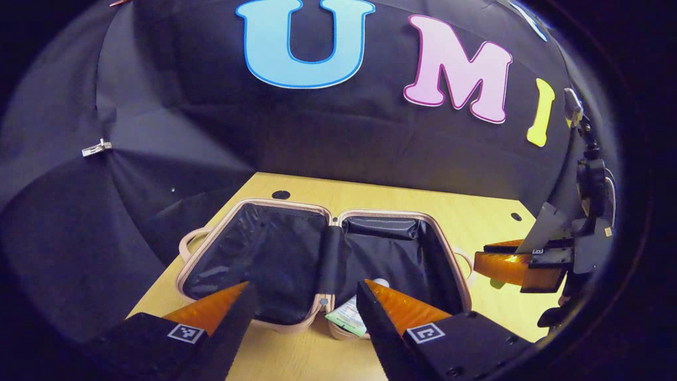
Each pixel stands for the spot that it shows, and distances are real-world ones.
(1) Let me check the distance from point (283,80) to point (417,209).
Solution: 54.8 cm
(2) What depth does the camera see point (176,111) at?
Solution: 45.7 cm
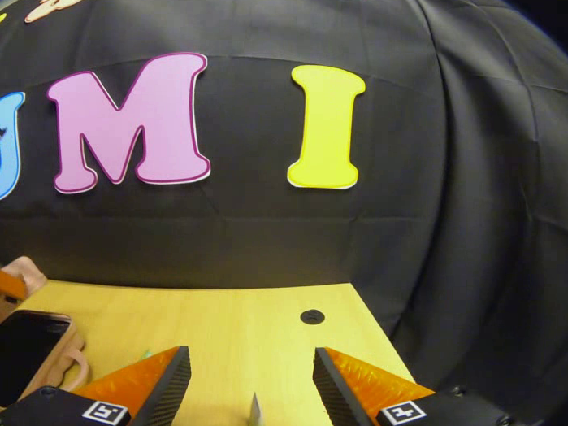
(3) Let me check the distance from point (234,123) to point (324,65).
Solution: 25.9 cm
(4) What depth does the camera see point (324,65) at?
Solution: 49.2 cm
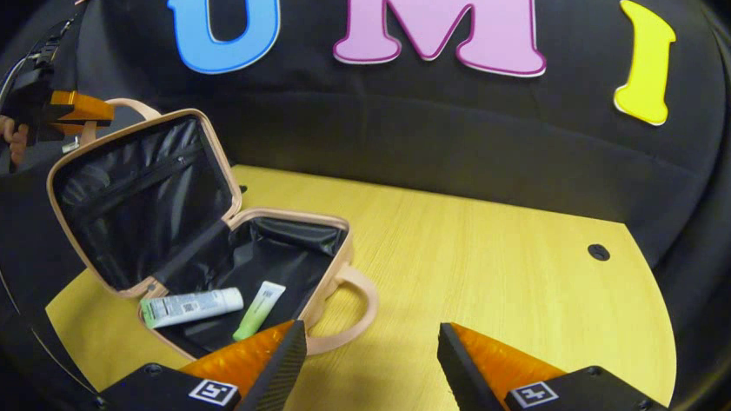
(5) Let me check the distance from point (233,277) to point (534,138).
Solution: 60.8 cm
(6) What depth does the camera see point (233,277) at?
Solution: 41.1 cm
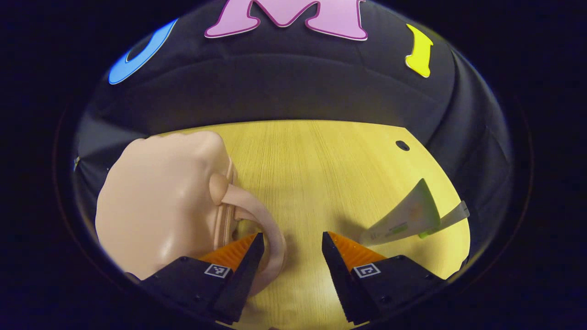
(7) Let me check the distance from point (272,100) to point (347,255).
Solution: 41.1 cm
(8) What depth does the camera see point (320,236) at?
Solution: 21.0 cm
